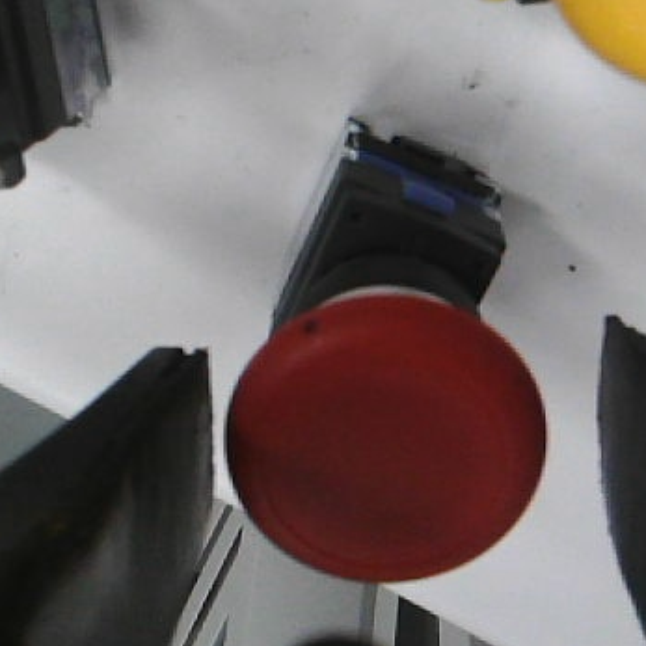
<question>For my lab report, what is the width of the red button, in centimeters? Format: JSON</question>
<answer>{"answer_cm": 3.7}</answer>
